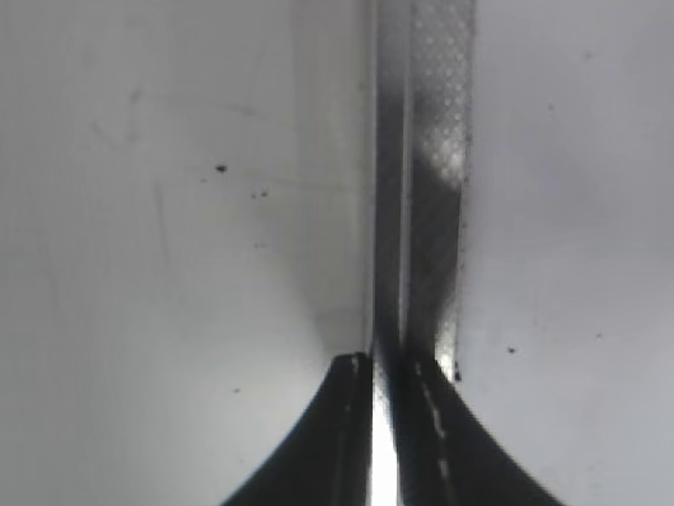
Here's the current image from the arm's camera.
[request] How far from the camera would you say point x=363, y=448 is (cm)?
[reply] Roughly 10.1 centimeters.
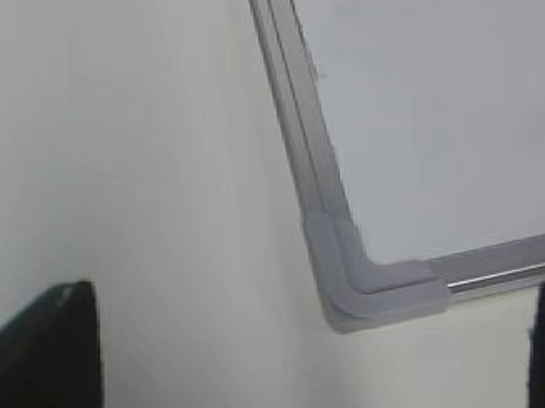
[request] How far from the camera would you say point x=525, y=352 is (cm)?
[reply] Roughly 32.3 centimeters.
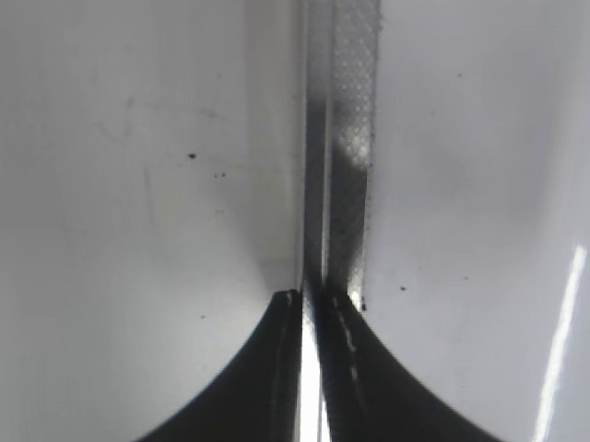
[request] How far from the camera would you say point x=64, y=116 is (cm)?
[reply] Roughly 10.3 centimeters.
